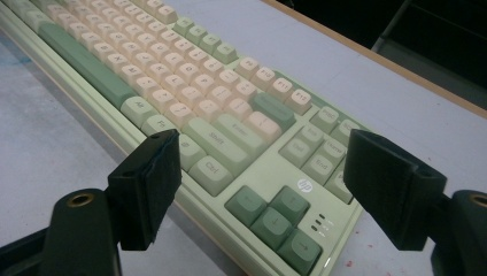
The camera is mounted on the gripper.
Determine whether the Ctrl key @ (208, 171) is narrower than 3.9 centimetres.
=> Yes
